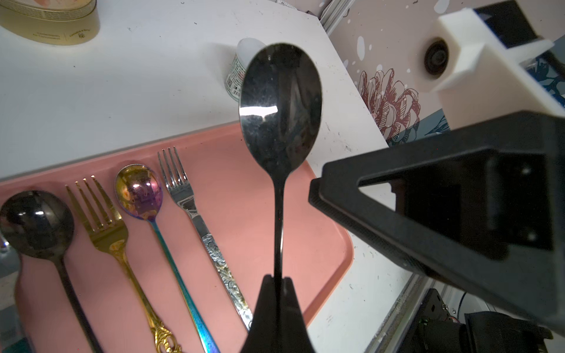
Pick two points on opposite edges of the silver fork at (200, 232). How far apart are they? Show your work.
Actual size ≈ 19.9 cm
Endpoints: (162, 149), (238, 313)
Size in the image = sqrt((238 - 162)^2 + (313 - 149)^2) = 181 px
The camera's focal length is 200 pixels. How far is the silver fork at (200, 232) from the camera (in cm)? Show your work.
Distance from the camera = focal length * actual size / size in the image = 200 * 19.9 / 181 = 22.0 cm
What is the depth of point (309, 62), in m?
0.089
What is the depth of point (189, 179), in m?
0.247
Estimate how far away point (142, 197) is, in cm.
20.2
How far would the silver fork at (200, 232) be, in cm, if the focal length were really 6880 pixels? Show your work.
Distance from the camera = focal length * actual size / size in the image = 6880 * 19.9 / 181 = 756.4 cm
